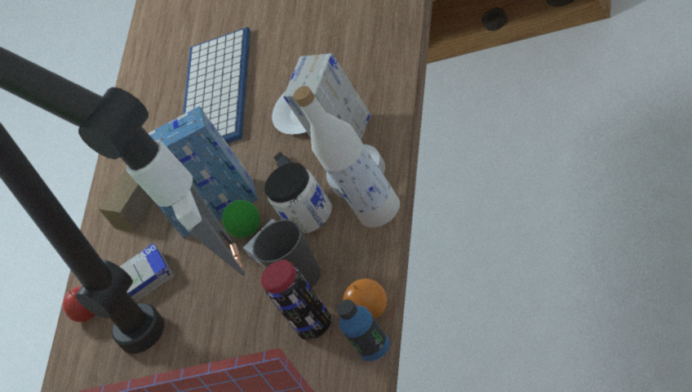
Query: What's the minimum gripper opening that fits around the jar at pixel (295, 300)? In centimetres, please. Roughly is fine.
Result: 6 cm
Query: Checking: how far is the keyboard from my camera right now? In centimetres, please. Roughly is fine.
Result: 361 cm
Query: For this image, determine the depth of the box at pixel (126, 204). In centimetres, please. Roughly is fine.
Result: 343 cm
